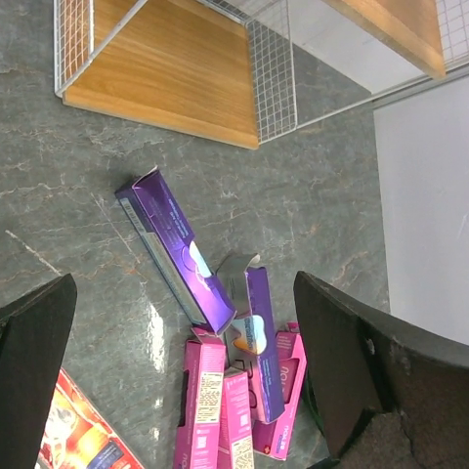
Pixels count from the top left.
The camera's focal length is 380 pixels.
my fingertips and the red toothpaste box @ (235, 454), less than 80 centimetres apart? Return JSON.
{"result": true}
